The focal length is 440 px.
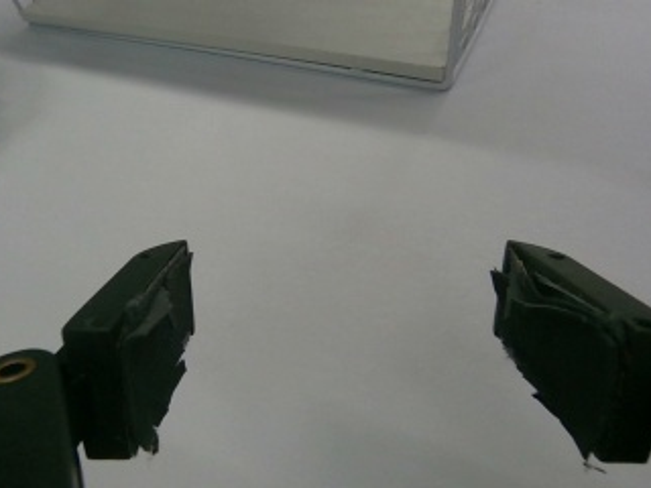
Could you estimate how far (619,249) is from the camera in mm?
197

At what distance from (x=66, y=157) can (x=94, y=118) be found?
3.9 centimetres

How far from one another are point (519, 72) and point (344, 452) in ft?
0.80

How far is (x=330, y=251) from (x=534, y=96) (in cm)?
15.7

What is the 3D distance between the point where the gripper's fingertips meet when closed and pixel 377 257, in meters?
0.10

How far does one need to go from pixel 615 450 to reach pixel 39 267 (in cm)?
25.3

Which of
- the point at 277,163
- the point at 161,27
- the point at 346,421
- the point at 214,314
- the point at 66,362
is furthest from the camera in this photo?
the point at 161,27

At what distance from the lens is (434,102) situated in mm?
270

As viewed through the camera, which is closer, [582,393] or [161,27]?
[582,393]

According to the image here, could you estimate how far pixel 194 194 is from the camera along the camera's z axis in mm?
247

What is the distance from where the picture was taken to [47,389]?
0.06m

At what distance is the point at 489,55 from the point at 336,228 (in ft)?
0.55

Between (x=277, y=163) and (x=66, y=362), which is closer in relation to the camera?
(x=66, y=362)

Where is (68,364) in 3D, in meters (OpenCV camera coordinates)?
(-0.039, 0.019, 0.066)

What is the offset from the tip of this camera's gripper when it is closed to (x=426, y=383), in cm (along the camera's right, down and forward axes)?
(3.5, 4.7, 5.9)

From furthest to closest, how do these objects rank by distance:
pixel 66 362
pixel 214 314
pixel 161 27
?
pixel 161 27 > pixel 214 314 > pixel 66 362

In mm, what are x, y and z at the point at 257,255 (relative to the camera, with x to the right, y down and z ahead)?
(-34, 6, 217)

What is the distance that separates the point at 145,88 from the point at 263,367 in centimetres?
23.8

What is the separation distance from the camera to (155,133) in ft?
0.93

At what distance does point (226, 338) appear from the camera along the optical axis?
192 mm

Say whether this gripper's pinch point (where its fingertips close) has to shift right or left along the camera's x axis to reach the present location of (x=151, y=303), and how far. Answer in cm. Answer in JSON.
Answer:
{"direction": "left", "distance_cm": 3.5}

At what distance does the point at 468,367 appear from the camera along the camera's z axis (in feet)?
0.57

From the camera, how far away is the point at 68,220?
0.25 metres

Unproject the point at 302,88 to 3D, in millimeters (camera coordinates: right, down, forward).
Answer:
(-16, -104, 294)

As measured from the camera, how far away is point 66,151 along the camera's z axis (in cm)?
28.4

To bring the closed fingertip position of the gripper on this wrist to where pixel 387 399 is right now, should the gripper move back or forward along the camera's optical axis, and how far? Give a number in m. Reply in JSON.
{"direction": "forward", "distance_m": 0.057}

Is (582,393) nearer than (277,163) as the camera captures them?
Yes
